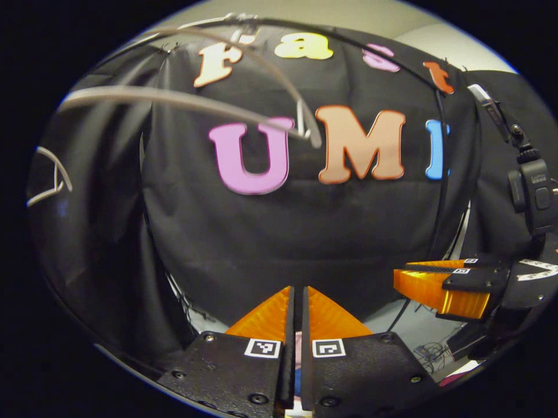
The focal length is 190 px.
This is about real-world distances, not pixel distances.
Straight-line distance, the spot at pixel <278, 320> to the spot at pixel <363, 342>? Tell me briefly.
They're about 52 mm apart.
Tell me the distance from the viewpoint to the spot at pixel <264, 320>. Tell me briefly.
I'd say 89 mm.
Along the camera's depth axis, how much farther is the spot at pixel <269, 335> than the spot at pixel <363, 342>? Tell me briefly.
21 mm farther.
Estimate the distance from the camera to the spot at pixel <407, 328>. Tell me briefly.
The spot at pixel <407, 328> sits about 434 mm away.
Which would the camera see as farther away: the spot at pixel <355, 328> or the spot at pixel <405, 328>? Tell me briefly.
The spot at pixel <405, 328>, it's more distant.
